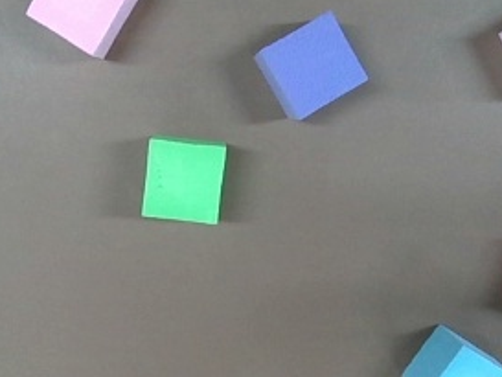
Which side of the pink matte foam cube located at <83, 2>, left or right in the image, would need padding to protect it from a sideways knock against the blue block located at <311, 67>? Answer: Right.
Does nudging the pink matte foam cube located at <83, 2> on its left side, as the camera sees it, move it closer or farther, relative to the blue block located at <311, 67>? Answer: Closer.
